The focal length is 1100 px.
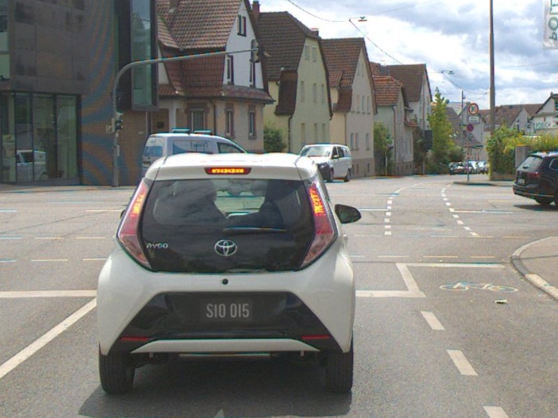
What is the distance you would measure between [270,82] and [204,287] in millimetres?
70896

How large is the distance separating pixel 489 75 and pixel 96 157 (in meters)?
21.6

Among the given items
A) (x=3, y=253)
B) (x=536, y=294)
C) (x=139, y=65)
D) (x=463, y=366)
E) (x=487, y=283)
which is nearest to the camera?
(x=463, y=366)

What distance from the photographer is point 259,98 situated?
226 feet

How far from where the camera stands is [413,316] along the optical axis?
1016 cm

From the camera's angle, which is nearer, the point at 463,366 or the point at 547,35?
the point at 463,366

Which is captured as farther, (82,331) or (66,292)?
(66,292)

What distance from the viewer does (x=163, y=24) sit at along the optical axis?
2617 inches

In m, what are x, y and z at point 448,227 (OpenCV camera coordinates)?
(3.50, 0.35, 22.70)

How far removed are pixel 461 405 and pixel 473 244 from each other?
12027 millimetres

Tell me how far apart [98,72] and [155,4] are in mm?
6498

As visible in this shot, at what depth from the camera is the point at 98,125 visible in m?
51.4

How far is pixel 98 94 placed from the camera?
51457 millimetres

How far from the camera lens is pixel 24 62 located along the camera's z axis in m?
44.7

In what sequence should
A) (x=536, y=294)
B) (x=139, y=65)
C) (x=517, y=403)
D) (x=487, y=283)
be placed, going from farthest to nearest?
1. (x=139, y=65)
2. (x=487, y=283)
3. (x=536, y=294)
4. (x=517, y=403)

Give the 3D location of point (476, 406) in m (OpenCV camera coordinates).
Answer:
(1.19, 1.13, 6.62)

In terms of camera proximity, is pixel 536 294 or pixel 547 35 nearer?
pixel 536 294

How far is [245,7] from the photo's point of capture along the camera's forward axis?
67.8 meters

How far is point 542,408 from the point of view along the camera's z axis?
263 inches

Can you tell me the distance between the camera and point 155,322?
6.70m

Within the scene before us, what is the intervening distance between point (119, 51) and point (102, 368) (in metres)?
47.6

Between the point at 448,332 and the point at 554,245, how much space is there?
8.52 meters

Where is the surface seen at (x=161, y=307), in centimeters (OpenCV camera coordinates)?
(-70, 55, 669)
